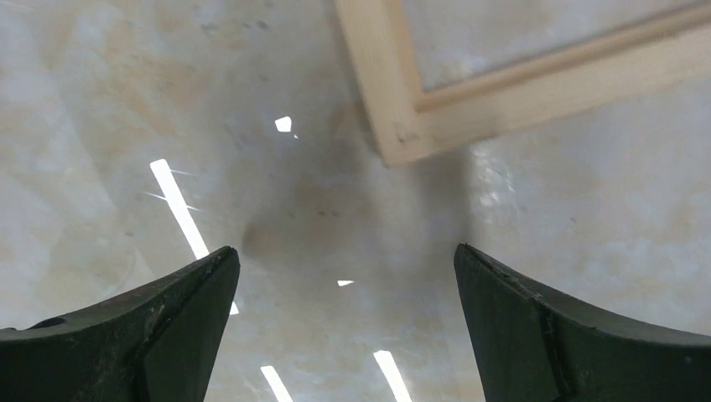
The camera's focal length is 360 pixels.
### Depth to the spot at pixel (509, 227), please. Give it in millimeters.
roughly 146 millimeters

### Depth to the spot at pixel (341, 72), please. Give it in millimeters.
roughly 133 millimeters

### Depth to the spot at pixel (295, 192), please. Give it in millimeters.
roughly 147 millimeters

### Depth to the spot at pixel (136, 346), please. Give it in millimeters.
roughly 79 millimeters

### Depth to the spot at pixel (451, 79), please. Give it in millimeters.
roughly 132 millimeters

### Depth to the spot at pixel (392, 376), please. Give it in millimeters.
roughly 169 millimeters

